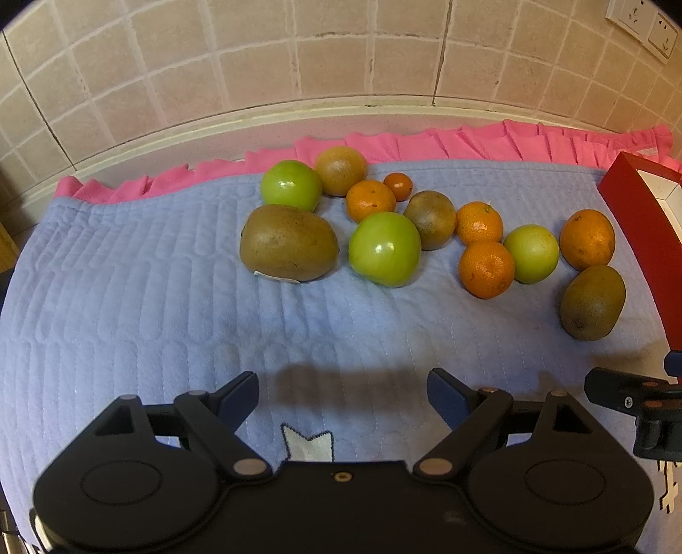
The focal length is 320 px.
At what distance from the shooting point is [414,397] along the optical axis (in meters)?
0.187

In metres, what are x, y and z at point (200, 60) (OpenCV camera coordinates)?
(-0.134, -0.220, 0.213)

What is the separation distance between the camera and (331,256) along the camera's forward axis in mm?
206

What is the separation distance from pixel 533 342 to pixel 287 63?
32.1 cm

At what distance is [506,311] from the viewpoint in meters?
0.211

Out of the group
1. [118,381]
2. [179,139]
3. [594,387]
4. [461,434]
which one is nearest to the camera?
[461,434]

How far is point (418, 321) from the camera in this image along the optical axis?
0.206 m

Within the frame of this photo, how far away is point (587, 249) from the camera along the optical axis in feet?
0.668

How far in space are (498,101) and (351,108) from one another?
0.181 metres

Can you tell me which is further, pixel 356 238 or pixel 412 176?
pixel 412 176

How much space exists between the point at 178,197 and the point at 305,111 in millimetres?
157

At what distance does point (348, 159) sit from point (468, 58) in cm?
19.0

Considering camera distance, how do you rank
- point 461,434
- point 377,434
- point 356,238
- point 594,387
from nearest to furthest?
point 461,434 < point 594,387 < point 377,434 < point 356,238

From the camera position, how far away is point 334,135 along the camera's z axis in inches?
12.22

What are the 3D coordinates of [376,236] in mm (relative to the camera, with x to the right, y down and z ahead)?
(20, -36, 194)

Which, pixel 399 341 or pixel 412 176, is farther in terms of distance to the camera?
pixel 412 176

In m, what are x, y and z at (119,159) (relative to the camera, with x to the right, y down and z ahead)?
(-0.256, -0.156, 0.271)

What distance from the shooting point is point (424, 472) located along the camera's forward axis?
5.7 centimetres

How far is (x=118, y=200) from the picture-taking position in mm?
239

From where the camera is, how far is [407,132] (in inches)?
12.42

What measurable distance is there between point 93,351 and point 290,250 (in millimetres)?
140

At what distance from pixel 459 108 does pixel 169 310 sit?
0.355 m
